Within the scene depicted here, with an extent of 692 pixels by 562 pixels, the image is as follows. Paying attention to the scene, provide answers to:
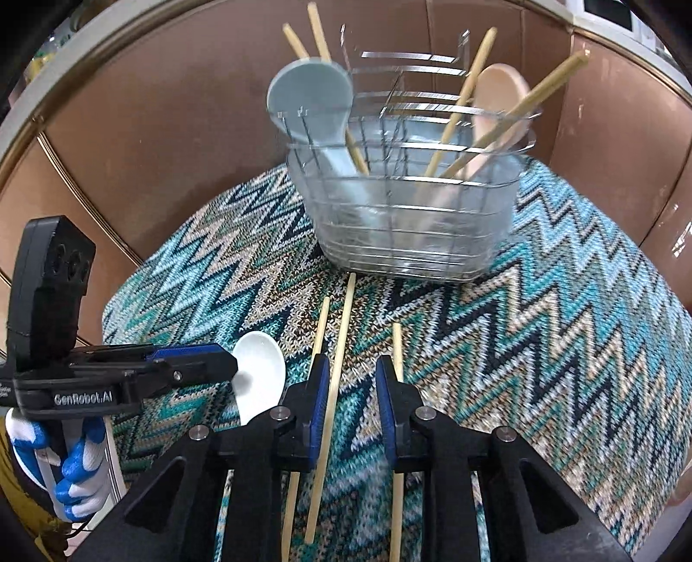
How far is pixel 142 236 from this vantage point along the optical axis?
0.300 metres

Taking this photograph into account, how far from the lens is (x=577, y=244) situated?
18.9cm

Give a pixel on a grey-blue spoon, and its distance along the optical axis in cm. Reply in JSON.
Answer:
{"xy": [312, 104], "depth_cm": 11.8}

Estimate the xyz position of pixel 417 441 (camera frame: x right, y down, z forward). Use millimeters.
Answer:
(20, 45, 71)

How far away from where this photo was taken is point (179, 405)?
168 millimetres

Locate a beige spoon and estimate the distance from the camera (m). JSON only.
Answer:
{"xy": [502, 104], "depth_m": 0.095}

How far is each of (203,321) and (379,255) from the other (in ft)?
0.522

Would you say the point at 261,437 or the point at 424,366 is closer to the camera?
the point at 261,437

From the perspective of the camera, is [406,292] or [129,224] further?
[129,224]

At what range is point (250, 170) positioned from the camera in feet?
1.068

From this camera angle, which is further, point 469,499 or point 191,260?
point 191,260

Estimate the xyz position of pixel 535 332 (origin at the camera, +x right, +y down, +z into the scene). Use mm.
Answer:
(132, 27, 158)

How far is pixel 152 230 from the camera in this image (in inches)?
11.98

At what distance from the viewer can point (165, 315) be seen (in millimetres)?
218

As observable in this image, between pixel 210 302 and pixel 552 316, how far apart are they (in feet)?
0.934

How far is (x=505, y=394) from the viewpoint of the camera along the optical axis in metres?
0.141

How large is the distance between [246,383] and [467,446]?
0.147 metres

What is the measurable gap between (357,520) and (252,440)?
0.107m

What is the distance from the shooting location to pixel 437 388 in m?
0.153
